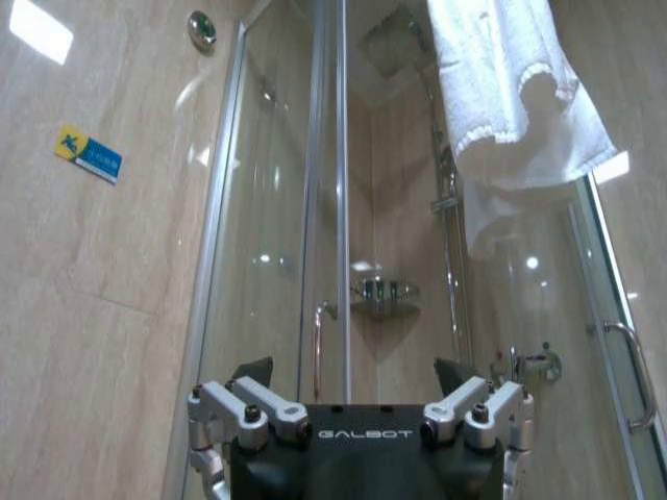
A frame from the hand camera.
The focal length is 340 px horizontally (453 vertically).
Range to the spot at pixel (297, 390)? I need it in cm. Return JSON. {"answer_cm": 61.9}
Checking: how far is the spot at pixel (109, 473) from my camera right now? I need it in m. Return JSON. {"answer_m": 0.662}
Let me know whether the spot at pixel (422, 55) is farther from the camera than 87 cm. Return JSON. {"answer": true}
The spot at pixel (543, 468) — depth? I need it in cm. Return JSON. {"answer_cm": 101.6}
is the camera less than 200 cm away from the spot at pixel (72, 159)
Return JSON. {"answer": true}
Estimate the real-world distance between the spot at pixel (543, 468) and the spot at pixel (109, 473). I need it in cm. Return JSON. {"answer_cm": 114.4}
